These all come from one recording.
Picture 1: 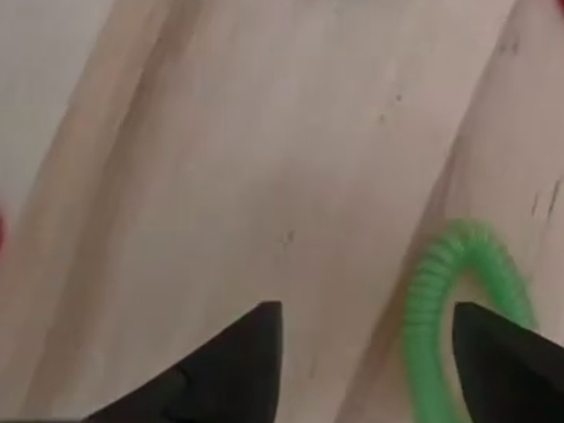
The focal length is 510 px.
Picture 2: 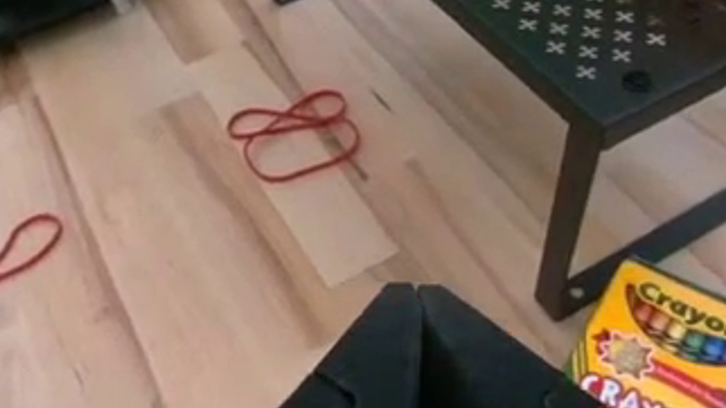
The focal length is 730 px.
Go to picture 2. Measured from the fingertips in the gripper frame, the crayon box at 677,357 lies 12.0 cm right, 11.4 cm down and 15.8 cm forward.
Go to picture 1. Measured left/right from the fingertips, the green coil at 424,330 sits 1.6 cm right.
